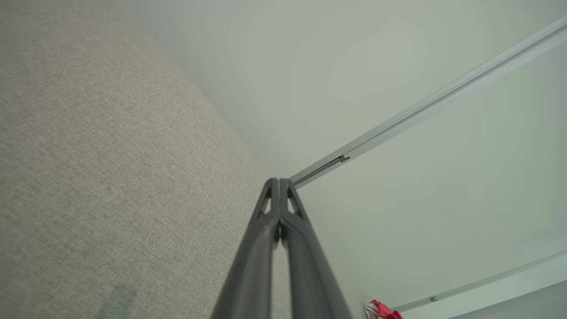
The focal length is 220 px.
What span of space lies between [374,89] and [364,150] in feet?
0.668

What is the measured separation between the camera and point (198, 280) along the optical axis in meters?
0.186

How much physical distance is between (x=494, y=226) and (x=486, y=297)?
44.9cm

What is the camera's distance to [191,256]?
7.56 inches

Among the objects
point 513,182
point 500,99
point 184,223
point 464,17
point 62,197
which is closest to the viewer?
point 62,197

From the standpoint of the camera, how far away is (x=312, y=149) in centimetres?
73.9

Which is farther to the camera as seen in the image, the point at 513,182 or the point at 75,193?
the point at 513,182

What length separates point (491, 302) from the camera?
101.3cm

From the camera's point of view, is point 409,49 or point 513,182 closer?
point 409,49

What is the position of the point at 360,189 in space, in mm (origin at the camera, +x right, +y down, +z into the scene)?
(293, 77, 822)

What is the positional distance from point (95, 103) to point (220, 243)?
18.0 cm

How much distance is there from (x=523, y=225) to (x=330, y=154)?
3.121 ft

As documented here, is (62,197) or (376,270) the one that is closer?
(62,197)

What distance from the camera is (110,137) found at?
0.189 m

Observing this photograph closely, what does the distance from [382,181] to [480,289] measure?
919 mm

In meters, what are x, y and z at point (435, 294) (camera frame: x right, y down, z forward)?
(0.809, 0.670, 1.118)

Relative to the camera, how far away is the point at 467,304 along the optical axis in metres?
1.057

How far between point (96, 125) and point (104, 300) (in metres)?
0.143

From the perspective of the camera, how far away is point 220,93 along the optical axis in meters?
0.644

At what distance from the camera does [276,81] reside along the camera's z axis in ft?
2.070

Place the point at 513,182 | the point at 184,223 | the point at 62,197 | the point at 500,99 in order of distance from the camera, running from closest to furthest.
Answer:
the point at 62,197 → the point at 184,223 → the point at 500,99 → the point at 513,182

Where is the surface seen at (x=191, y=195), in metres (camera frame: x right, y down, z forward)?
(-0.099, 0.028, 0.229)

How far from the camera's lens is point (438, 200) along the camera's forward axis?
2.742 feet
